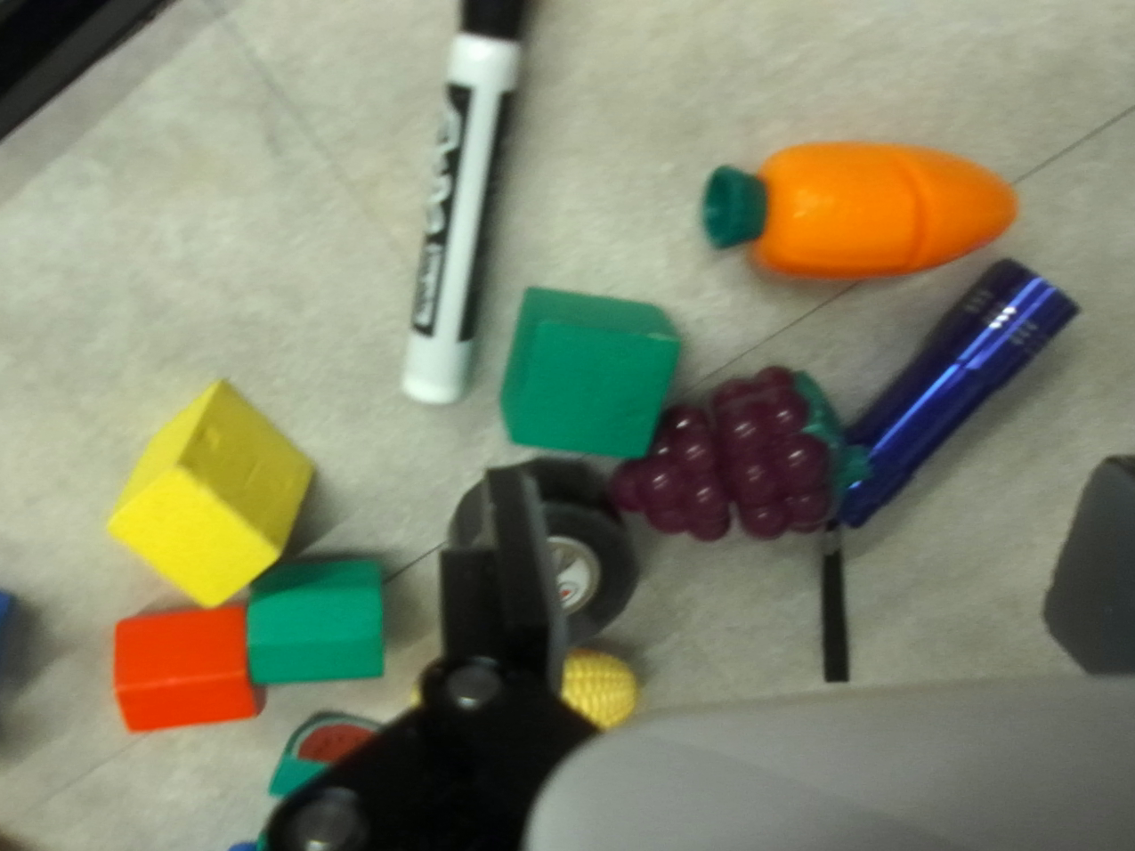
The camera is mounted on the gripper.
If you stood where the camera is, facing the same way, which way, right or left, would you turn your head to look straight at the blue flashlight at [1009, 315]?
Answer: Right.
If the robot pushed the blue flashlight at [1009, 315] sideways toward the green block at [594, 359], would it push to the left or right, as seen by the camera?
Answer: Left.
